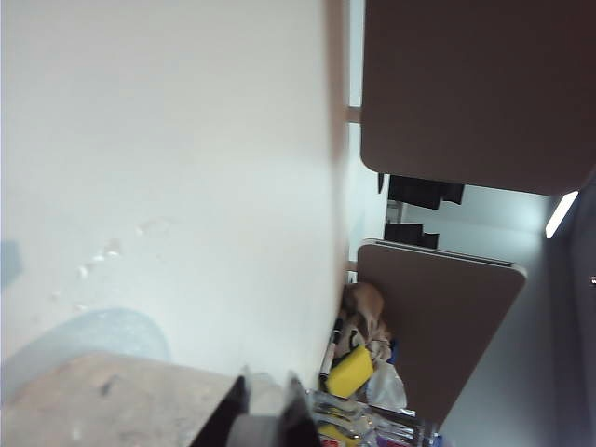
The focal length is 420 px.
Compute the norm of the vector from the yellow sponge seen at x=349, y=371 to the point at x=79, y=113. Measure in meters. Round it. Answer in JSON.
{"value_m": 0.8}
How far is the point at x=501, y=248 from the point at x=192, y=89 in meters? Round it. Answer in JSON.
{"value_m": 6.3}
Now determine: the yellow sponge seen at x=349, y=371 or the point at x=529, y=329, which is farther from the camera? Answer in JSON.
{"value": "point at x=529, y=329"}
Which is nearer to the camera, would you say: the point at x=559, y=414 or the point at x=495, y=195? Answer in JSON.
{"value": "point at x=559, y=414"}
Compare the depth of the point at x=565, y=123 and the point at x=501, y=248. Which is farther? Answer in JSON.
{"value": "point at x=501, y=248"}
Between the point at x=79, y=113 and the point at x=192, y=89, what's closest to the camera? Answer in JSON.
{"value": "point at x=79, y=113"}
